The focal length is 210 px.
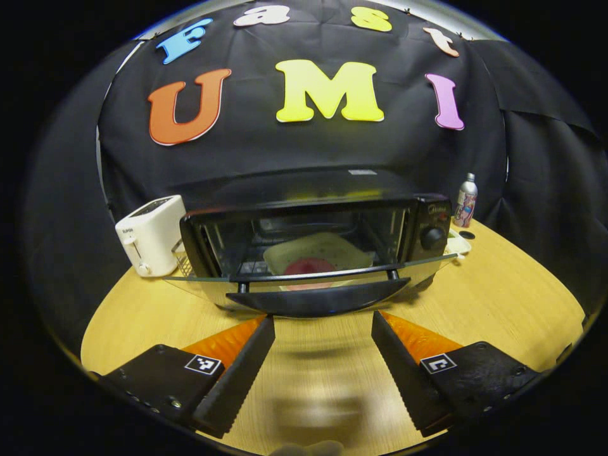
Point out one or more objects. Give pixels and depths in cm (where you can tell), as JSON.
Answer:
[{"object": "pale dish", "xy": [318, 253]}, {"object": "wooden table", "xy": [492, 304], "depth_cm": 20.4}]

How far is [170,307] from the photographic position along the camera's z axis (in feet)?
0.95

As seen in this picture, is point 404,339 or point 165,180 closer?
point 404,339

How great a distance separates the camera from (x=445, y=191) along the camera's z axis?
0.61 m

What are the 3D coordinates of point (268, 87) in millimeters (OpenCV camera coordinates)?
(-120, -474, 458)

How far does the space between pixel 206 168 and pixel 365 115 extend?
1.678ft

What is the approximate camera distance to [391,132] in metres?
0.53

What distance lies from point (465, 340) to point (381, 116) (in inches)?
26.47

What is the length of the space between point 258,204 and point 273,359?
215mm

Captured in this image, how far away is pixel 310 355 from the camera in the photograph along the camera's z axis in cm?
20.6

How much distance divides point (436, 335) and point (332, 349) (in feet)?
0.55

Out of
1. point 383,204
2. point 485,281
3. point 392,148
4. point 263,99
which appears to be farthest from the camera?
point 392,148

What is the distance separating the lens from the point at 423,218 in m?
0.19

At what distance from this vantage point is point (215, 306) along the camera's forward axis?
298 millimetres

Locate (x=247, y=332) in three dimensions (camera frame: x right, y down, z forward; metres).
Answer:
(-0.039, 0.077, 0.114)

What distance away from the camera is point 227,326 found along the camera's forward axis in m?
0.26

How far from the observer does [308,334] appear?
0.24 metres

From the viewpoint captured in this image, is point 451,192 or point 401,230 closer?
point 401,230
